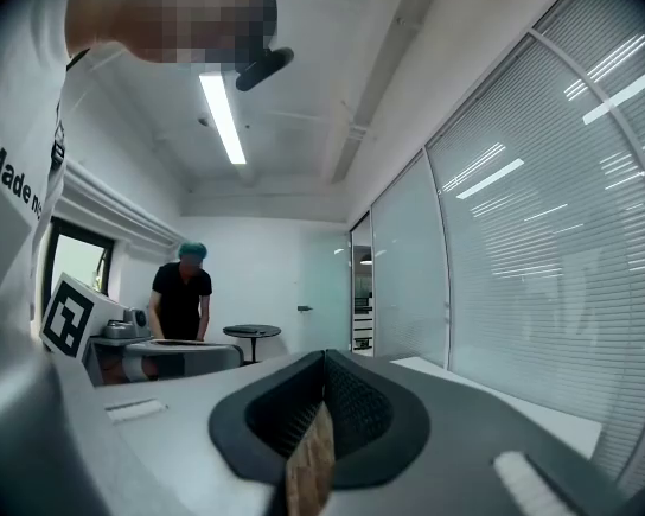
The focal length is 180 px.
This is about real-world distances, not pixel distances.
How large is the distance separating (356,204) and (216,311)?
10.281ft

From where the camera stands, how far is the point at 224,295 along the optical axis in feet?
9.89

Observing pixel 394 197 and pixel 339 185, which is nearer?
pixel 394 197

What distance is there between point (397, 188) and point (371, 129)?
4.146 feet

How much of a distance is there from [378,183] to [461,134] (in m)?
1.29

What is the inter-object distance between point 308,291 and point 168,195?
3.37 meters

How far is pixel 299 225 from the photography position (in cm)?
343.2

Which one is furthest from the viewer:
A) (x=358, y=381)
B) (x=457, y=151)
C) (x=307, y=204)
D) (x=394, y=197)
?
(x=307, y=204)

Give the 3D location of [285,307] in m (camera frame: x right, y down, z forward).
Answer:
(-0.665, 0.877, 3.063)

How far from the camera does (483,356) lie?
0.66 metres

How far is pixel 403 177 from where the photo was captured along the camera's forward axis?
1.60m

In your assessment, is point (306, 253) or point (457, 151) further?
point (306, 253)

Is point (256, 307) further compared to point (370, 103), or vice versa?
point (256, 307)

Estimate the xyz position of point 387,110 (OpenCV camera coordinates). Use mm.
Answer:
(794, -1872, 1840)

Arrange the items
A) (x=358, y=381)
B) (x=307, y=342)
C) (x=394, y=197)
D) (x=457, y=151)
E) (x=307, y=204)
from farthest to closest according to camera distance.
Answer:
(x=307, y=204) > (x=307, y=342) > (x=394, y=197) > (x=457, y=151) > (x=358, y=381)

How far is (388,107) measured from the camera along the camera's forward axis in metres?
1.79

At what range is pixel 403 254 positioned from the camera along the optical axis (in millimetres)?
1568

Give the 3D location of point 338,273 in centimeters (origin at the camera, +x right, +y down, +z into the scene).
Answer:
(29.4, 28.4, 327.6)

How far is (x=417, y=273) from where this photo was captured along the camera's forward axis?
4.378 feet

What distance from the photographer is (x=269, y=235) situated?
3.34 metres

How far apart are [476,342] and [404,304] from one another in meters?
0.76

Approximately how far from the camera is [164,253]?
9.726ft

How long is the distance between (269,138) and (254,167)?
2.839 ft
